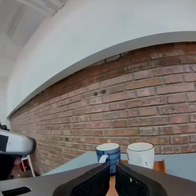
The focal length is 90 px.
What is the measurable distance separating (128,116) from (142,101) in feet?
0.400

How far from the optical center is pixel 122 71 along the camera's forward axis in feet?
1.972

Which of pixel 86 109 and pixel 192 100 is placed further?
pixel 86 109

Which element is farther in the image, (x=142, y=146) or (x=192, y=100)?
(x=192, y=100)

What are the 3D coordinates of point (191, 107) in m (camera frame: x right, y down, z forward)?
(0.503, 0.021, 0.341)

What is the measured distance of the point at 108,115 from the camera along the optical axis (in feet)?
1.984

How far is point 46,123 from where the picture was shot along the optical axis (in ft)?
3.403

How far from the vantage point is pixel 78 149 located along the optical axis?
0.703 metres

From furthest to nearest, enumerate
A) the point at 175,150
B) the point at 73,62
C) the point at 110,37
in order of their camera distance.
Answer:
the point at 73,62, the point at 110,37, the point at 175,150

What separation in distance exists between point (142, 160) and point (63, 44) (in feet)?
3.234

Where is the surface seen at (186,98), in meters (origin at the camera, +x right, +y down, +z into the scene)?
(0.477, -0.026, 0.366)

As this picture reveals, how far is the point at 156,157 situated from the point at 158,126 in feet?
0.578

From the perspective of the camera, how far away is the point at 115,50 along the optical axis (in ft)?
1.814

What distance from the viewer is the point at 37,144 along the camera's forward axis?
3.843 feet

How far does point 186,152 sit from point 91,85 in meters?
0.782

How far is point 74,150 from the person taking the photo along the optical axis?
73.0cm

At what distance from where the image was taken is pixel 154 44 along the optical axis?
1.524ft
